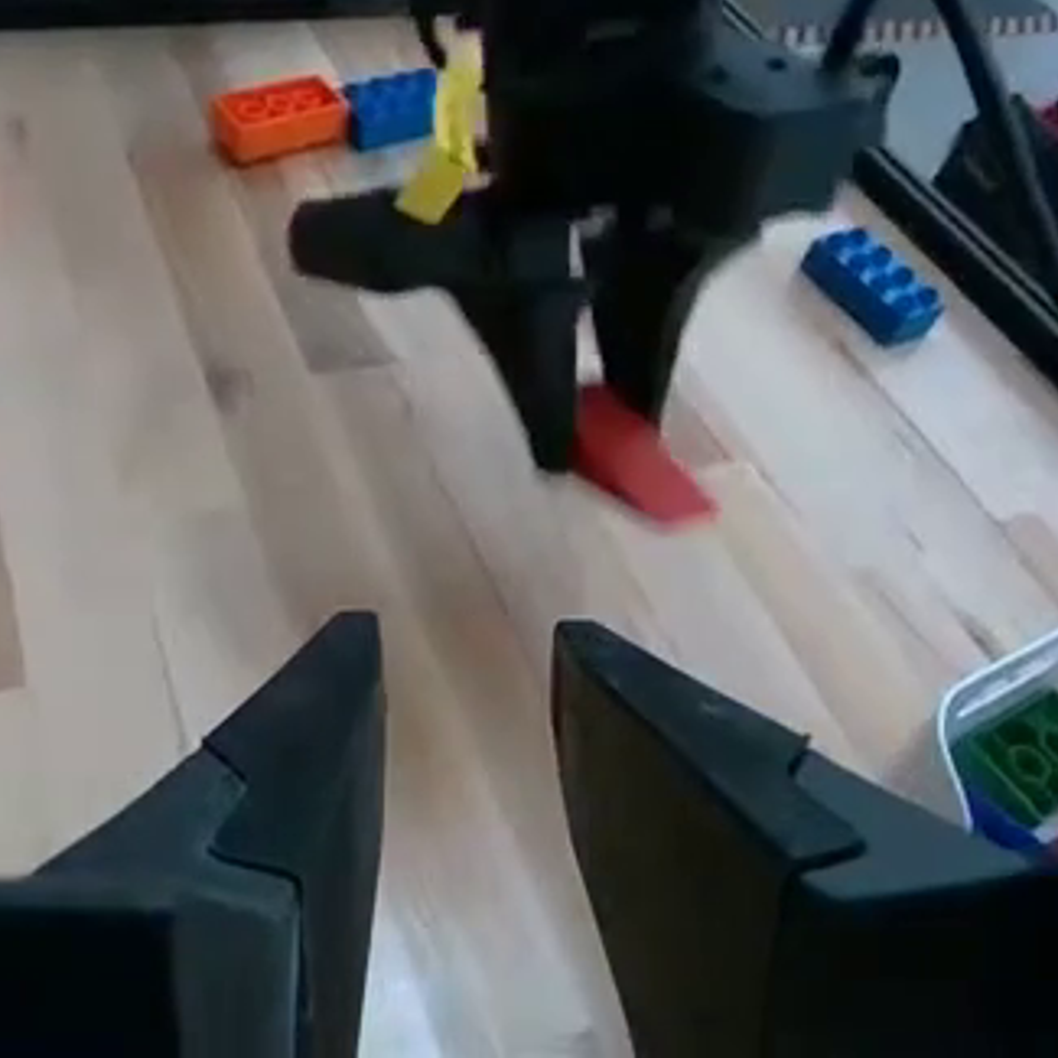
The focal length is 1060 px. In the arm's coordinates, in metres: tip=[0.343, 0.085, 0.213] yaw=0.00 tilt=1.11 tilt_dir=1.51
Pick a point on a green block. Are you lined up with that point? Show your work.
Green block: pixel (1033, 753)
Spot straight below the gripper: below the picture
Offset right in the picture ~ 0.228 m
Offset up in the picture ~ 0.109 m
Picture right, in the arm's axes = (cos(yaw), sin(yaw)) = (cos(0.00), sin(0.00)) = (1.000, 0.000)
Picture up, in the arm's axes = (-sin(yaw), cos(yaw)) = (0.000, 1.000)
Move = offset right * picture right + offset up * picture up = 0.228 * (1.000, 0.000) + 0.109 * (0.000, 1.000) = (0.228, 0.109) m
Target = tip + move = (0.343, 0.085) + (0.228, 0.109) = (0.571, 0.194) m
Length of the move = sqrt(0.228**2 + 0.109**2) = 0.253 m
Lined up (within 0.02 m)? 0.253 >= 0.02, so no
